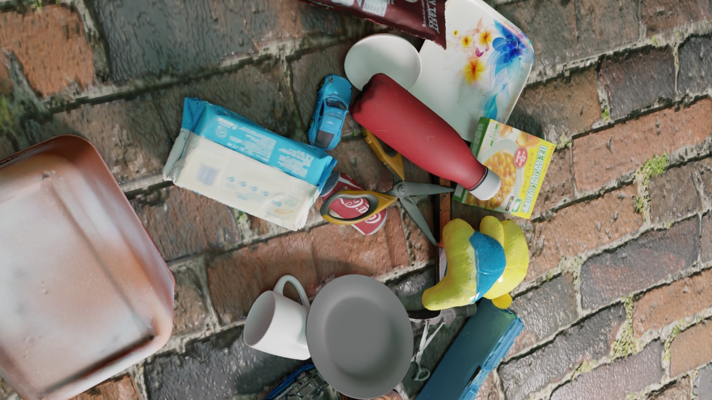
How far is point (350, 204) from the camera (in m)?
0.71
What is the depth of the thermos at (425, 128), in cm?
70.7
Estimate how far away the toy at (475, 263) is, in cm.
77.7
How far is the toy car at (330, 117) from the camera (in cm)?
70.4
